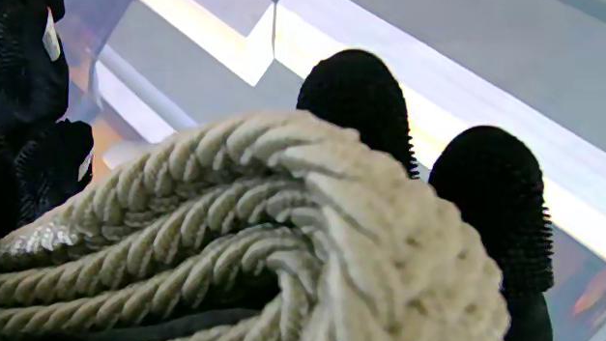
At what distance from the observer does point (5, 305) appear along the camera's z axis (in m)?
0.070

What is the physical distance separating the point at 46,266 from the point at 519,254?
0.236 feet

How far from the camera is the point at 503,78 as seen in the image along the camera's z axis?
1.284ft

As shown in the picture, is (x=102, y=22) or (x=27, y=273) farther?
(x=102, y=22)

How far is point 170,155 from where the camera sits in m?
0.069

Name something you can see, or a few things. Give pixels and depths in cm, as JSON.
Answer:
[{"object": "coiled beige braided belt", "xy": [244, 306], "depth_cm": 6.7}]

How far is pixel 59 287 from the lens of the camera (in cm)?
6.9

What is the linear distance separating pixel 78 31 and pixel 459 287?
1.882ft

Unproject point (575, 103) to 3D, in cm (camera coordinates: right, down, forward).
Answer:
(17.1, -4.1, 37.2)

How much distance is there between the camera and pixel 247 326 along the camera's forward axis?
63mm

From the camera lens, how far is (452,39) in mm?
409

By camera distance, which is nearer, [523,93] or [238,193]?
[238,193]

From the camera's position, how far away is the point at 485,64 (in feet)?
1.304

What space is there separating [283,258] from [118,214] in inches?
0.96

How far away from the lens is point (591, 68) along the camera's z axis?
0.374m

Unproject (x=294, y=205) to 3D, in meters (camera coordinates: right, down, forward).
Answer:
(-0.001, 0.004, 0.066)

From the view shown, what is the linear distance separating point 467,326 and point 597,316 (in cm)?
32.6

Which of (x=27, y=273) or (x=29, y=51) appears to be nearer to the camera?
(x=27, y=273)
